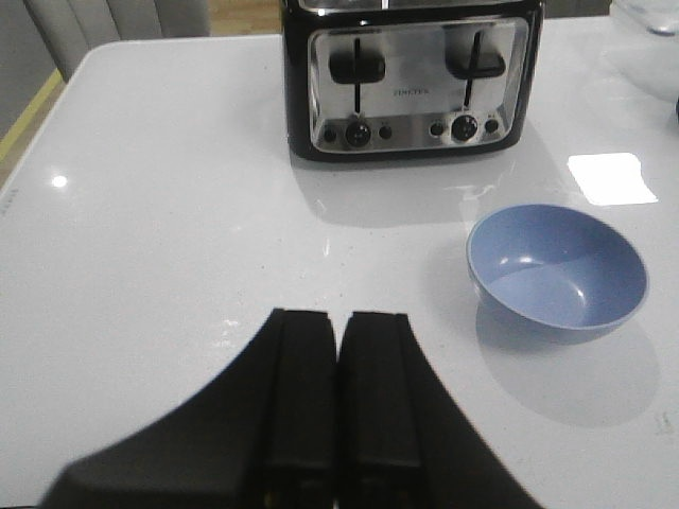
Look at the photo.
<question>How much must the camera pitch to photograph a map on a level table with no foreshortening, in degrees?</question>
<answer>43°</answer>
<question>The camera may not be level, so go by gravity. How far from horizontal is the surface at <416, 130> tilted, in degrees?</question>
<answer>68°</answer>
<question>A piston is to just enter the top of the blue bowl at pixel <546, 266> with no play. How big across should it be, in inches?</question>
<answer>5.1 inches</answer>
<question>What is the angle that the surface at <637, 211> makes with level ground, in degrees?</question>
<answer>0°</answer>
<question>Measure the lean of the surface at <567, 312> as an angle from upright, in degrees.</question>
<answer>87°</answer>
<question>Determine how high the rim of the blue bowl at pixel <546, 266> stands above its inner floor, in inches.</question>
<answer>2.1 inches</answer>
